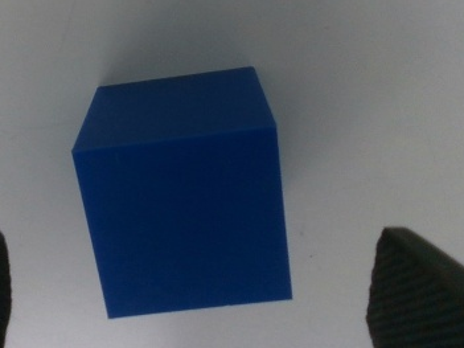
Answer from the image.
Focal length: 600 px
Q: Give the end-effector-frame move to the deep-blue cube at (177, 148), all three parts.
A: Left by 0.1cm; up by 1.6cm; forward by 2.6cm.
